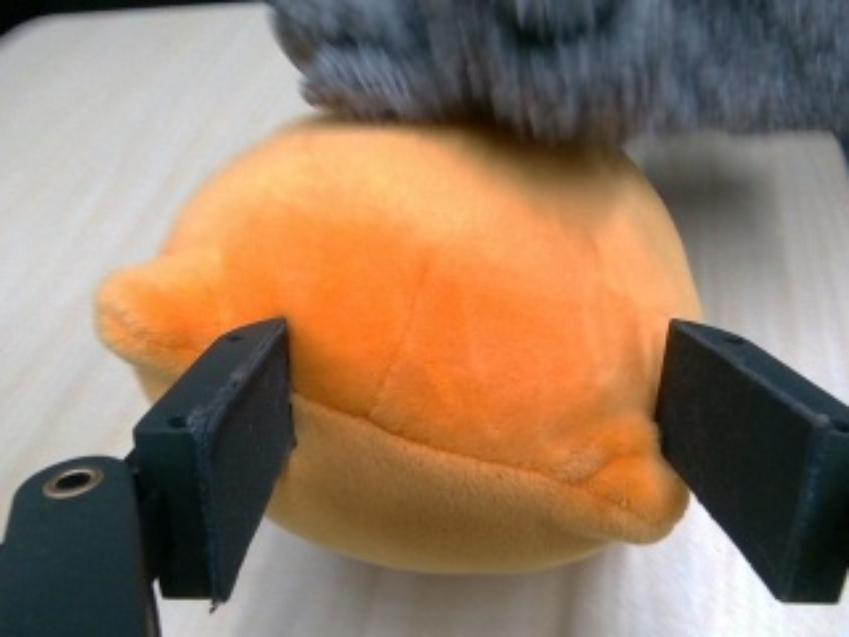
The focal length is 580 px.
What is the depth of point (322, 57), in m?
0.113
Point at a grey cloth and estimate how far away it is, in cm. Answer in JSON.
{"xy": [600, 72], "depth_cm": 10.0}
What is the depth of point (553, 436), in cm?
8.5
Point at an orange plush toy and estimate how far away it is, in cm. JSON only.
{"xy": [460, 258], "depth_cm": 8.5}
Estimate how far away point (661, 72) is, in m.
0.106
